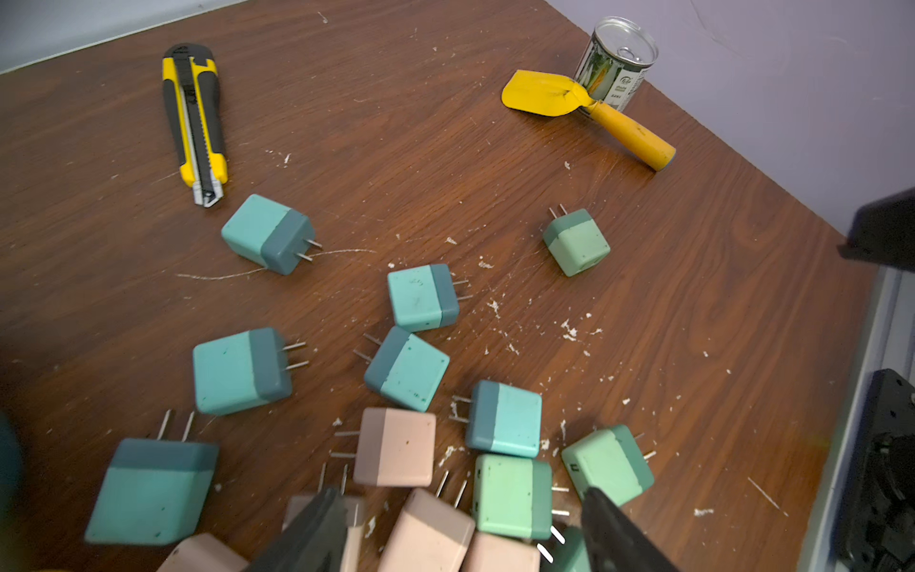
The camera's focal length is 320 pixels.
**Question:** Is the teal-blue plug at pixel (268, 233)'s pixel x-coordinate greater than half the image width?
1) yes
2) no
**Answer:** 2) no

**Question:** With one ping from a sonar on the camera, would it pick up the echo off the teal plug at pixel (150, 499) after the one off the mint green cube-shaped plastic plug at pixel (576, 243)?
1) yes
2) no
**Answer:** 2) no

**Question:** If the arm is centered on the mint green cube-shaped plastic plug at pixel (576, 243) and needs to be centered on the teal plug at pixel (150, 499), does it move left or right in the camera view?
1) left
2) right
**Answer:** 1) left

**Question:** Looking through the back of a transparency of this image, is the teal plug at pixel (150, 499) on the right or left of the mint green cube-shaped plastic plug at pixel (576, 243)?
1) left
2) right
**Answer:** 2) right

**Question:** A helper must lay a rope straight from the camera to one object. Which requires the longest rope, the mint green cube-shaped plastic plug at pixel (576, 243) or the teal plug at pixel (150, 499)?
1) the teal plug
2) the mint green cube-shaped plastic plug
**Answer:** 2) the mint green cube-shaped plastic plug

